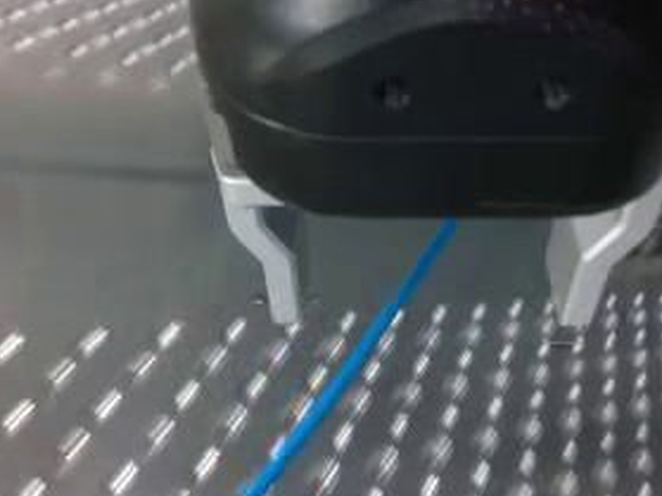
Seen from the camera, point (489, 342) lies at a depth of 25.7 centimeters.
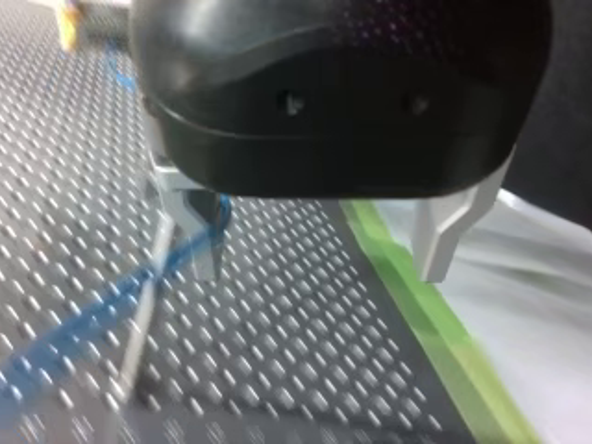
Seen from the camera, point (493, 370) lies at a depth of 38.6 centimeters.
